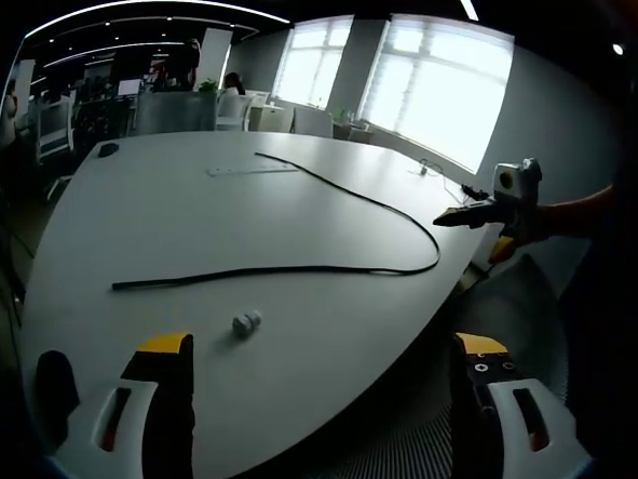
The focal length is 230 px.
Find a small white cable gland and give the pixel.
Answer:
(246, 322)

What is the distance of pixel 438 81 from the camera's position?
1939 mm

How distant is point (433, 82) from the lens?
1.99m

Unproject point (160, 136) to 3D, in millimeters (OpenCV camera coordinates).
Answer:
(-720, -460, 770)

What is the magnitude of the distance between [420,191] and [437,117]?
1872 millimetres

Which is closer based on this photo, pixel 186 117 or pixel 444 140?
pixel 186 117

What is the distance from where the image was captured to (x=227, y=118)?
2460 mm

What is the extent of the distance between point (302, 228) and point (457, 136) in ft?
8.09

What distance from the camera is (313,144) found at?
3.901 feet

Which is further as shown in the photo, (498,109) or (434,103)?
(434,103)

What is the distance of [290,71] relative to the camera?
12.679 feet

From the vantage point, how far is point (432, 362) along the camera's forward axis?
0.893 feet

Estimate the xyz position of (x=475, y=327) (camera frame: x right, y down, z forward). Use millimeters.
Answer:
(260, 147, 294)

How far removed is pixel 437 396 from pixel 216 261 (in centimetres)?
35.3

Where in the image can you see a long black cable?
(297, 268)

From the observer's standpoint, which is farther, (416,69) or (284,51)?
(284,51)

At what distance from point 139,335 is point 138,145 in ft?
2.75

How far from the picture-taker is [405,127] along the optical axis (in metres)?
2.47

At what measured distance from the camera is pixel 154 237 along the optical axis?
1.005ft
